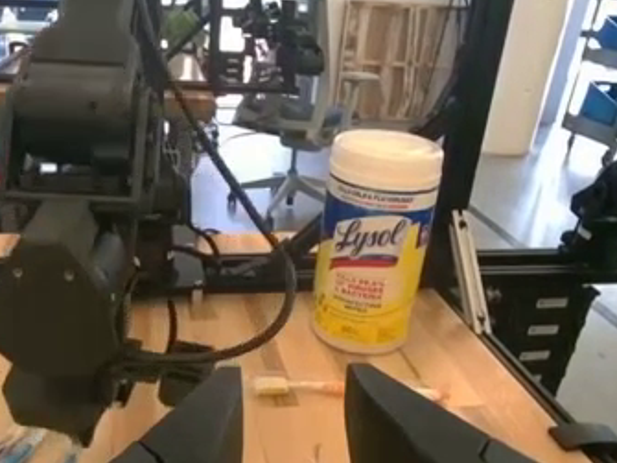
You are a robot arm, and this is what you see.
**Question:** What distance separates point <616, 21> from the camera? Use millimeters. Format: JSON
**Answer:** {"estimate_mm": 4520}

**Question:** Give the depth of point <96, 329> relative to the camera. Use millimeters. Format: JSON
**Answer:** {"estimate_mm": 274}

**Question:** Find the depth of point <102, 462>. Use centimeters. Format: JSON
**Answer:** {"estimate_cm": 44.2}

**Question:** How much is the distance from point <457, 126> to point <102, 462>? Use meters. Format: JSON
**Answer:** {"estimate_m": 0.514}

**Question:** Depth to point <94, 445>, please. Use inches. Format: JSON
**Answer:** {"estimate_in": 18.0}

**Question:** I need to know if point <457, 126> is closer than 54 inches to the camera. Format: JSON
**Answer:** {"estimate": true}

